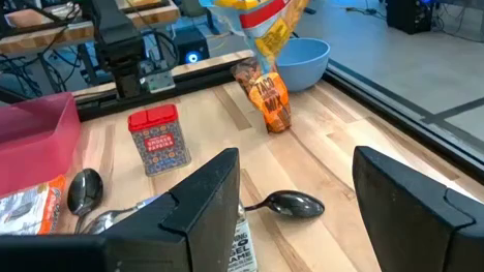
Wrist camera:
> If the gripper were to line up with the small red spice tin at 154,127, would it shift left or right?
left
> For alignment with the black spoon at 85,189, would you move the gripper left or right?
left
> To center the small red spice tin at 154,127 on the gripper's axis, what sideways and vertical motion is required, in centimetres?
16.6 to the left, 12.6 down
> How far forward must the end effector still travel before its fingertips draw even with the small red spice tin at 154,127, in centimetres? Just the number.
31.1
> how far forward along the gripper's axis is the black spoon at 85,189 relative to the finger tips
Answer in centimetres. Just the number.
26.5
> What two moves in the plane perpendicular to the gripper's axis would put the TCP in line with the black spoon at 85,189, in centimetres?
24.8 to the left, 19.2 down
